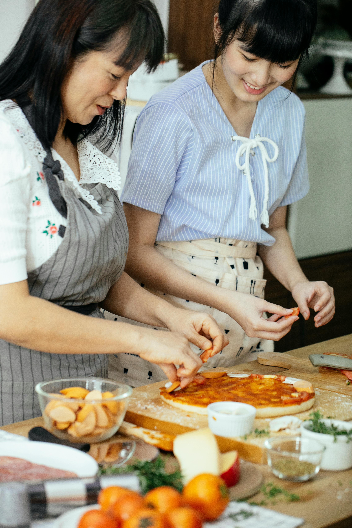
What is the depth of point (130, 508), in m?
1.471
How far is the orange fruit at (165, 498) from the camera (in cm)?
148.6
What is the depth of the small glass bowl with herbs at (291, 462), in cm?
166.9
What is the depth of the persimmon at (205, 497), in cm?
153.0
